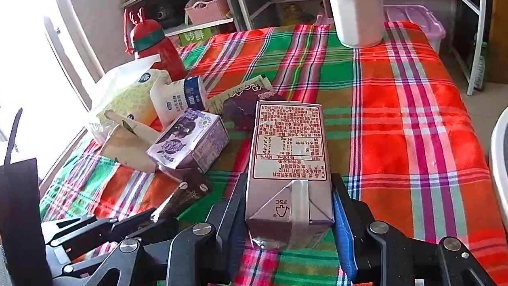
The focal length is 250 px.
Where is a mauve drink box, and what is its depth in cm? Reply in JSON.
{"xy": [290, 211], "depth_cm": 9.5}
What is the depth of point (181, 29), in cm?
110.8
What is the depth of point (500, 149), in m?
0.16
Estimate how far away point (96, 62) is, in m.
1.00
